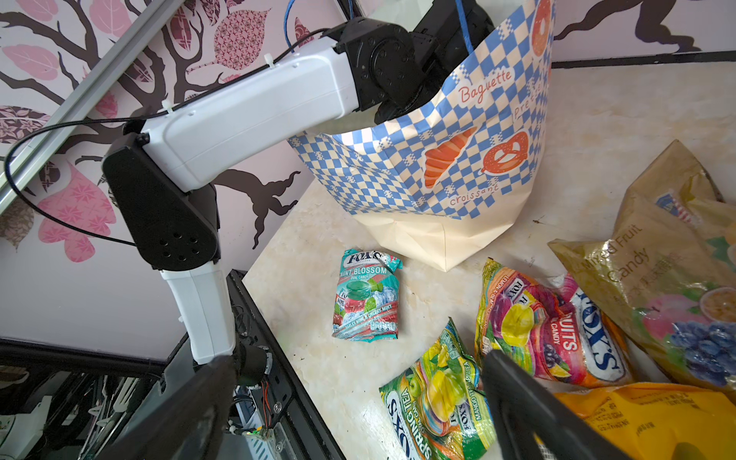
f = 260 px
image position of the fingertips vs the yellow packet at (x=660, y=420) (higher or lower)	higher
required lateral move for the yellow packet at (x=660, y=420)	right
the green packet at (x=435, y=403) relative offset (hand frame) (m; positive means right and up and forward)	[0.090, -0.217, 0.109]
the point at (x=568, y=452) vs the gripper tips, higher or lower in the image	lower
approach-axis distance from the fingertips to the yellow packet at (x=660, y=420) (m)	0.044
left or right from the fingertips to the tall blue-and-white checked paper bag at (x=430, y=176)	right
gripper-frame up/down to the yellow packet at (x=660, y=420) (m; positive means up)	-0.125
